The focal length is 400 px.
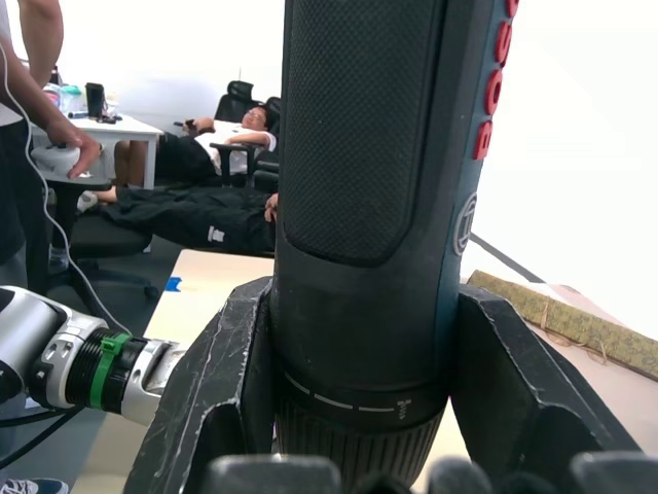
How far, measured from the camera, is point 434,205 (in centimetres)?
6.1

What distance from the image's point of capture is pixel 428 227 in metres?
0.062

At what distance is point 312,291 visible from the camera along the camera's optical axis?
68 millimetres

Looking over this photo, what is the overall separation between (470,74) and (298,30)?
0.026 m

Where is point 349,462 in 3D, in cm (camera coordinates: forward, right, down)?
(7.8, 0.4, 4.3)

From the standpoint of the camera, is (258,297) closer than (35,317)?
Yes

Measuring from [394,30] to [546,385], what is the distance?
0.055 meters

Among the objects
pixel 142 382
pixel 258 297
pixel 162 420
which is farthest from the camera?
pixel 142 382

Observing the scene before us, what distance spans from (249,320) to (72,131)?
2.967 ft

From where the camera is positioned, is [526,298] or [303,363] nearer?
[303,363]

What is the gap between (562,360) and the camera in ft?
0.207

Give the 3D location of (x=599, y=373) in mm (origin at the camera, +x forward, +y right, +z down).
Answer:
(576, 389, 185)

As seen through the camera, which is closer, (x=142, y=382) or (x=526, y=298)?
(x=142, y=382)

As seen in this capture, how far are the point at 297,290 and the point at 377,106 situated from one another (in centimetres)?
3.3

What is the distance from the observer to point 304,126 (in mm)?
62

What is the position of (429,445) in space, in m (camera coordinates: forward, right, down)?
(0.084, 0.021, 0.042)

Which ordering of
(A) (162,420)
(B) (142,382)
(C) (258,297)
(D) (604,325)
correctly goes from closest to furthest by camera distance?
(A) (162,420), (C) (258,297), (B) (142,382), (D) (604,325)

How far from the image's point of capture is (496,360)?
66mm

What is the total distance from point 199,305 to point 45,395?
26.0cm

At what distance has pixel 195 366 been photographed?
6.2 centimetres

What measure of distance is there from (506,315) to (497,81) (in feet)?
0.129

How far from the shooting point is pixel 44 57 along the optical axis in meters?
0.877

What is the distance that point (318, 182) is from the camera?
62 mm
